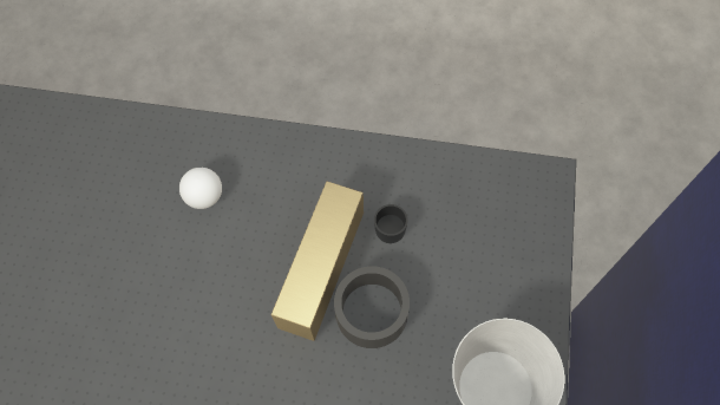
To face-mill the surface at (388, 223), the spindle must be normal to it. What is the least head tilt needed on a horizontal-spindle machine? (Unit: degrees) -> 90
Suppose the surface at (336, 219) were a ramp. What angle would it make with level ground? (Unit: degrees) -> 0
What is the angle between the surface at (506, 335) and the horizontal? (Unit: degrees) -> 80
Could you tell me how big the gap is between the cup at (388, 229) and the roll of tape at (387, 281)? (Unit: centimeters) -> 4.9
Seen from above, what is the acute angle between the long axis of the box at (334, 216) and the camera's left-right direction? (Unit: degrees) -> 70
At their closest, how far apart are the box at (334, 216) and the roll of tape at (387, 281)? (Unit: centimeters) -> 1.0
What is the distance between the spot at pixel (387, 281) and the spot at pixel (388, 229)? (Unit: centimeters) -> 8.4
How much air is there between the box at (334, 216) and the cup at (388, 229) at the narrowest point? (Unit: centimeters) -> 2.0
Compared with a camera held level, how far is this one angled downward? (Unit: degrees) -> 67
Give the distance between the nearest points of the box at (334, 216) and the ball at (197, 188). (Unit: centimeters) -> 13.9
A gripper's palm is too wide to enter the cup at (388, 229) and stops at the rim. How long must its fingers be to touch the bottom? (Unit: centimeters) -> 2.7
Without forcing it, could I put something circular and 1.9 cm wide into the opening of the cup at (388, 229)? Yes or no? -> Yes.
